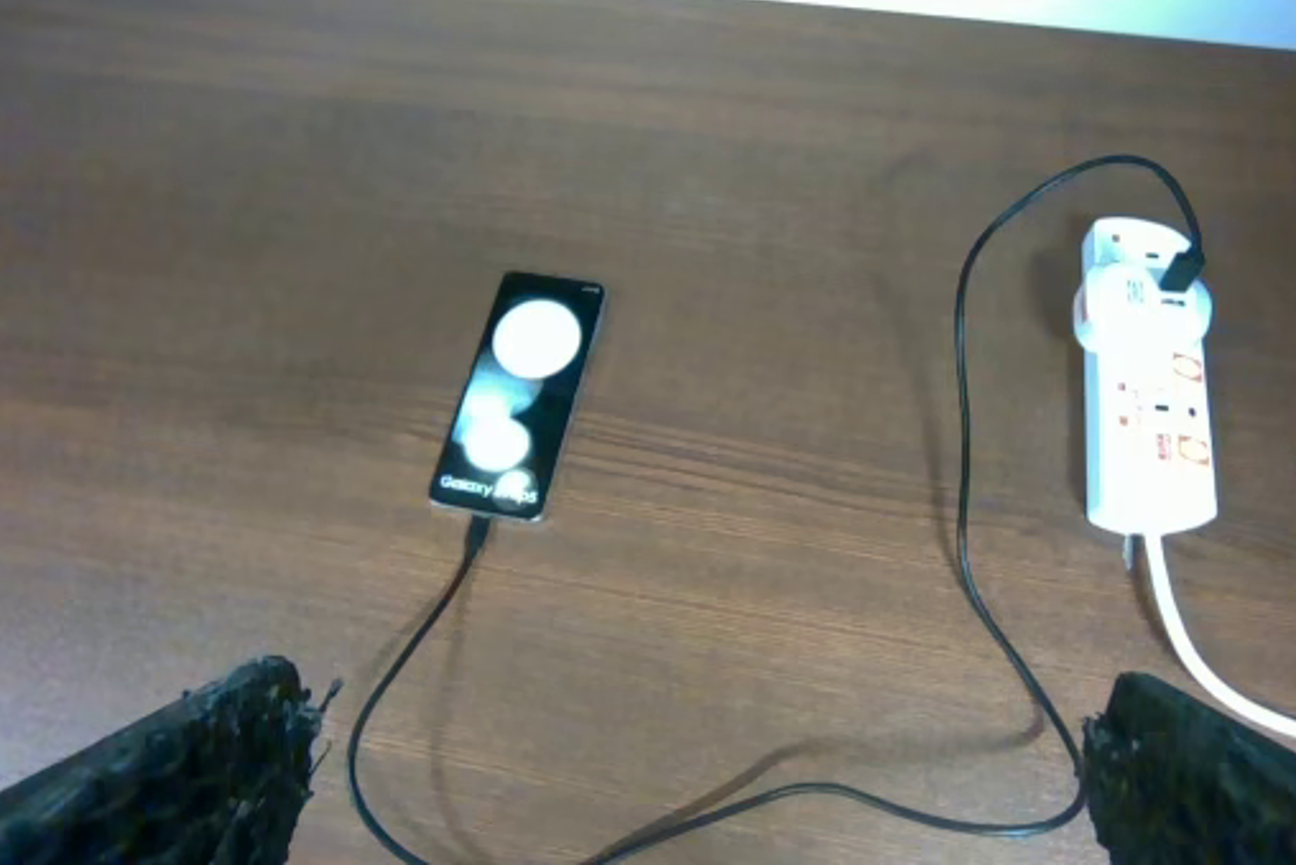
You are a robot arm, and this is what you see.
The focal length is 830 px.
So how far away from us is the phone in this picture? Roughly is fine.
51 centimeters
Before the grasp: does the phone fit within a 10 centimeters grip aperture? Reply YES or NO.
YES
